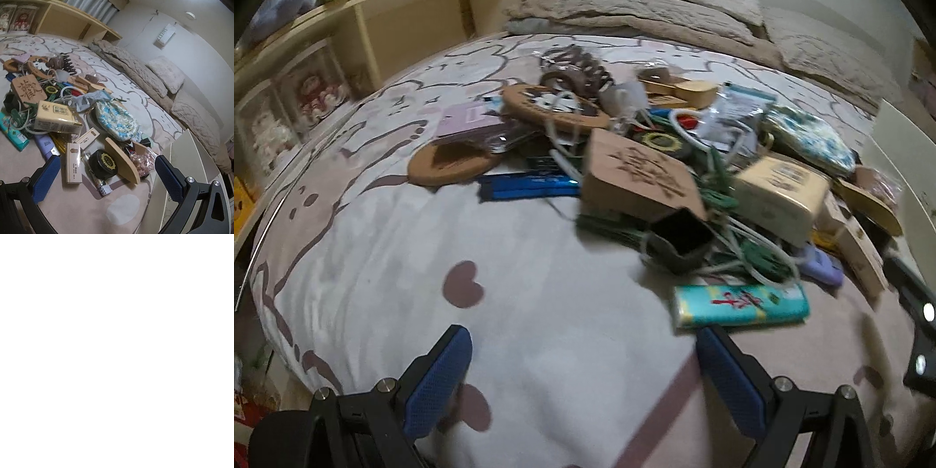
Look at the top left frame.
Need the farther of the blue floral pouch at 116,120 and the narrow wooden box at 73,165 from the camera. blue floral pouch
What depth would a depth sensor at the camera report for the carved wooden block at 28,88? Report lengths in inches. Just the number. 6.5
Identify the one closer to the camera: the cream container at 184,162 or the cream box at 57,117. cream box
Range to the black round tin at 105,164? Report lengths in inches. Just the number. 5.9
